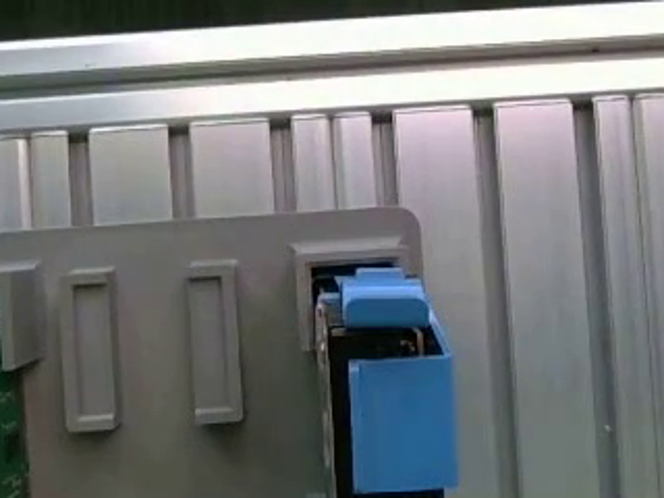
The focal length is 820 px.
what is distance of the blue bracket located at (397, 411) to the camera 6.4 inches.
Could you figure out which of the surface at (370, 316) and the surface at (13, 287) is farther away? The surface at (13, 287).
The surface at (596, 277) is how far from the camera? 12.7 inches.
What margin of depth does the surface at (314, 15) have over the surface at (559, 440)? 30.6 inches.
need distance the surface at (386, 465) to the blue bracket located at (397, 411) 0.4 inches.
